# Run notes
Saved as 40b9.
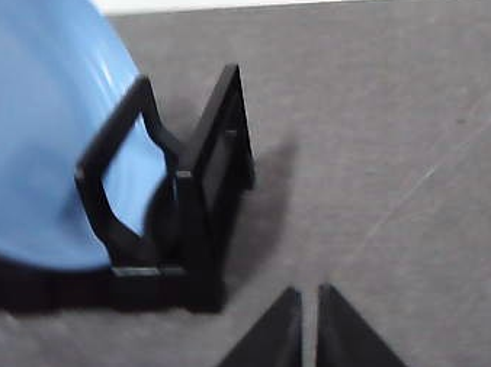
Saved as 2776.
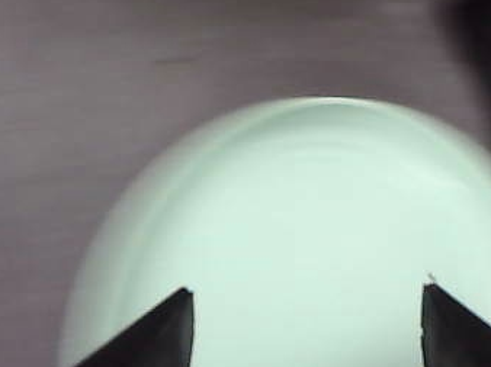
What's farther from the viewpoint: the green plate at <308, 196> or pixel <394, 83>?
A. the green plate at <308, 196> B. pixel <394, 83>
B. pixel <394, 83>

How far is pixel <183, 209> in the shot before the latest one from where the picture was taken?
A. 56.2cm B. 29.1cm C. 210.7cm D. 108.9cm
B. 29.1cm

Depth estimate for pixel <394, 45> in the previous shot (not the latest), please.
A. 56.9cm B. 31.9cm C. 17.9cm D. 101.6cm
A. 56.9cm

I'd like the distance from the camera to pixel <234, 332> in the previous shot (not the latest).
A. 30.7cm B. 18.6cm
A. 30.7cm

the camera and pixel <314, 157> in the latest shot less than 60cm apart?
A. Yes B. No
A. Yes

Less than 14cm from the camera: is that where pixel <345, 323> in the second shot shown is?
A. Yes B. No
B. No

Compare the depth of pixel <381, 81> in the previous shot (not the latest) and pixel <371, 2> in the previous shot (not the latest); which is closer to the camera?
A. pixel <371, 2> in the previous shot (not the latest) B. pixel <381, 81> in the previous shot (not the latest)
B. pixel <381, 81> in the previous shot (not the latest)

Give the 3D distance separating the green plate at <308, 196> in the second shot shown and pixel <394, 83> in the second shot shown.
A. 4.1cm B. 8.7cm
B. 8.7cm

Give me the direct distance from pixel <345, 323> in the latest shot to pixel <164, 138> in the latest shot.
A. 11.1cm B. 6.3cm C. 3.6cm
A. 11.1cm

